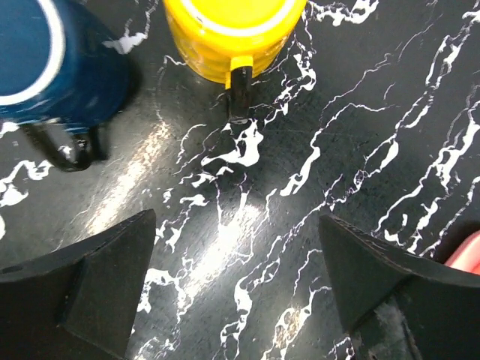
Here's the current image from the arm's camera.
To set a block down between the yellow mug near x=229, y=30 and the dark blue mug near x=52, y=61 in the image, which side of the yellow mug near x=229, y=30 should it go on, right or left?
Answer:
left
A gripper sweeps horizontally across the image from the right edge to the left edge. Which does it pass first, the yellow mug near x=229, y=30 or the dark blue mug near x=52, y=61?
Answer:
the yellow mug
